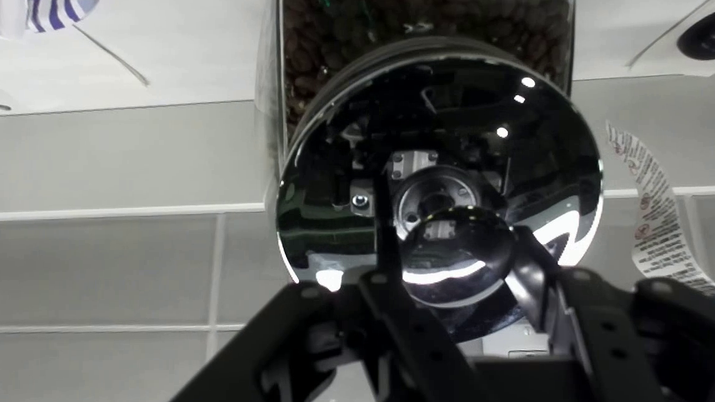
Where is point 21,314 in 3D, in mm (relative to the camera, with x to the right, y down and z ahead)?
(-294, 100, 413)

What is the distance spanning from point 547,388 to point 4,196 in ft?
1.65

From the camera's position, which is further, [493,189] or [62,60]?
[62,60]

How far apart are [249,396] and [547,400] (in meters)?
0.06

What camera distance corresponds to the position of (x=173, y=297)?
400 millimetres

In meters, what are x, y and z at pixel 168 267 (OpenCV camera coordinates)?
(-0.165, 0.058, 0.407)

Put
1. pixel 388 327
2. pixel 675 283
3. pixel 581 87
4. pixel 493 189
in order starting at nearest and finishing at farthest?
pixel 388 327, pixel 675 283, pixel 493 189, pixel 581 87

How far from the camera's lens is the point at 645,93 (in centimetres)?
38.6

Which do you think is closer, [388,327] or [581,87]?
[388,327]

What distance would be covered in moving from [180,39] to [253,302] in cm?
21.5

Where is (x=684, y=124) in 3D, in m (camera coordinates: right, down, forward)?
(0.274, -0.065, 0.377)

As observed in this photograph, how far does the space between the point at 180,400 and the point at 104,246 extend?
38.8 centimetres

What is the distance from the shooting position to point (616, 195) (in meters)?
0.38

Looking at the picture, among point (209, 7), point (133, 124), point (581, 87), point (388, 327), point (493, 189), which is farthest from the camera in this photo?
point (133, 124)

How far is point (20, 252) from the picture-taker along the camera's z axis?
1.404 feet

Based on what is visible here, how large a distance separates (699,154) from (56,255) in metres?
0.56

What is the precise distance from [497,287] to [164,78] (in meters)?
0.34

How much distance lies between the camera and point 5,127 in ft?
1.49

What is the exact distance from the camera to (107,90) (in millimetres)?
411

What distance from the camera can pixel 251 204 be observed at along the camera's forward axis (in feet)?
1.33

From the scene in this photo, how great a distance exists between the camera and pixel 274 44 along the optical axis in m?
0.21

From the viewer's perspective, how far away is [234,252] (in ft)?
1.32

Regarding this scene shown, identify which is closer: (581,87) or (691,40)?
(691,40)
